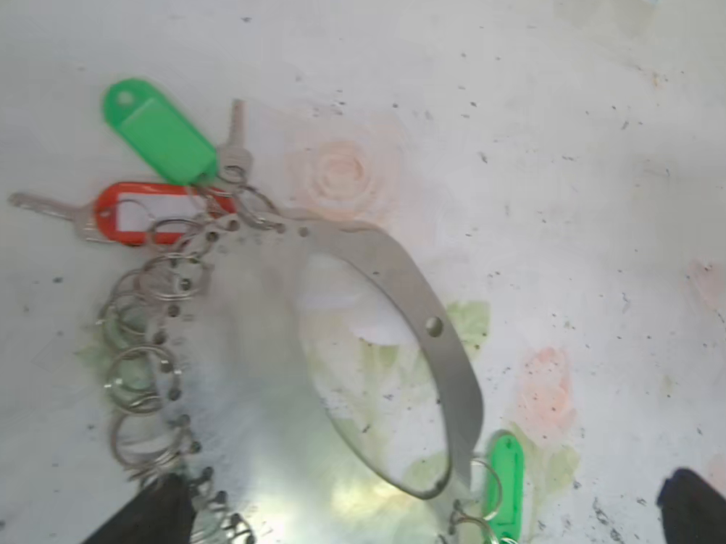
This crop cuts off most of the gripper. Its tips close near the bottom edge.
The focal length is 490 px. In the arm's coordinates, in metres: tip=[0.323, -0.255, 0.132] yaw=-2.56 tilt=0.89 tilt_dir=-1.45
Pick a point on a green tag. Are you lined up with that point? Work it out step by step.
Green tag: pixel (144, 118)
Spot straight below the gripper: (277, 445)
Error right in the image ≈ -0.064 m
Error up in the image ≈ 0.116 m
Image right, in the arm's axes = (cos(yaw), sin(yaw)) = (cos(-2.56), sin(-2.56)) = (-0.836, -0.549)
Image up, in the arm's axes = (-sin(yaw), cos(yaw)) = (0.549, -0.836)
Move = error right × image right + error up × image up = -0.064 × (-0.836, -0.549) + 0.116 × (0.549, -0.836) = (0.117, -0.062) m
Target = tip + move = (0.323, -0.255) + (0.117, -0.062) = (0.440, -0.317) m
Length of the move = √(0.117² + (-0.062)²) = 0.132 m
Lined up (within 0.02 m)? 0.132 ≥ 0.02, so no
